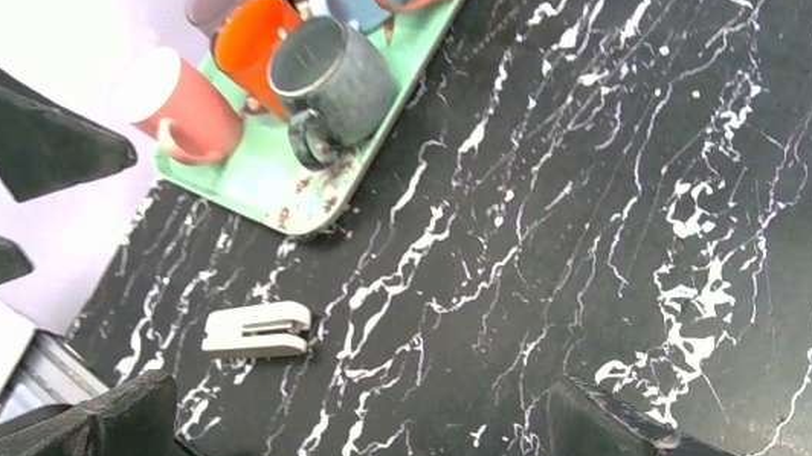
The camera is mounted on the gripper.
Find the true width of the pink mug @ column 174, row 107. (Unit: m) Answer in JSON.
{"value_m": 0.077}

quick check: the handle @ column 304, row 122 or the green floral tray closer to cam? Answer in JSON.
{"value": "handle"}

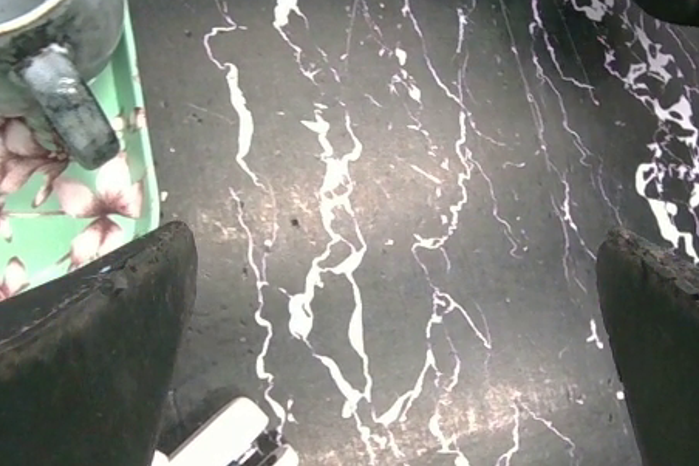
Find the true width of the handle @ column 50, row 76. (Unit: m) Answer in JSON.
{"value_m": 0.017}

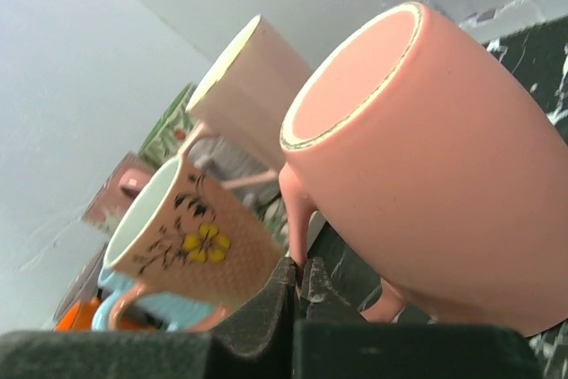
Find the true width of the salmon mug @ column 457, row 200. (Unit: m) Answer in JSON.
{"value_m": 0.067}

